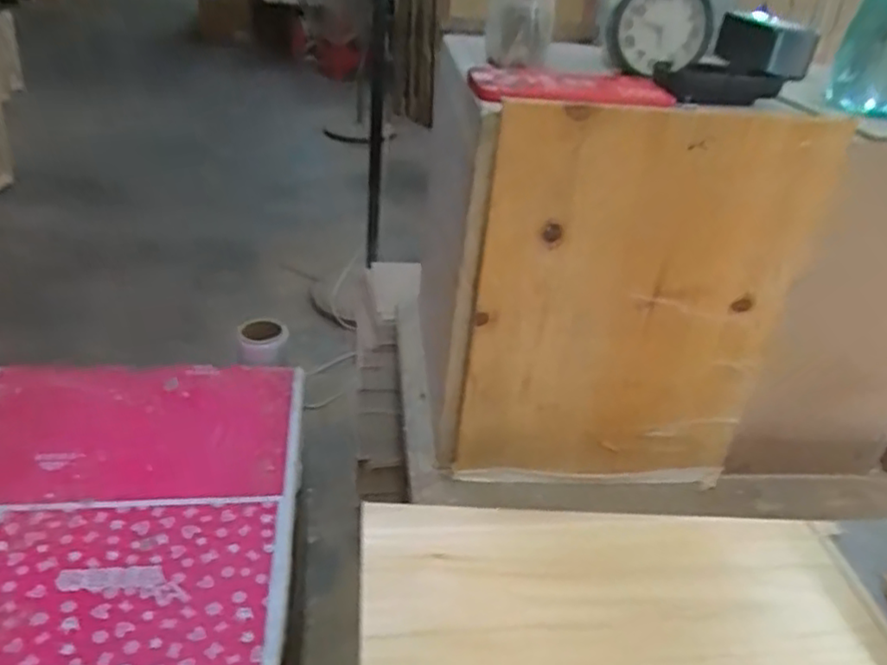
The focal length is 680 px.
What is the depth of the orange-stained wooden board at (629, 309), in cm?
61.7
